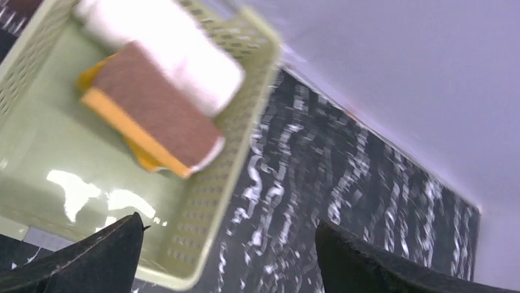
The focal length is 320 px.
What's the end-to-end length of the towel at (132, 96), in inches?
It's about 5.3 inches long.

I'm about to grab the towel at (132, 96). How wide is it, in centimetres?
Around 6.8 centimetres across.

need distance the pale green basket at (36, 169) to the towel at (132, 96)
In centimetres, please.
Looks like 11.6 centimetres.

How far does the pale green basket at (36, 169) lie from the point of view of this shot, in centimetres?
It's about 29.7 centimetres away.

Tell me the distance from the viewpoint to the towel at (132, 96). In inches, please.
Approximately 11.1 inches.

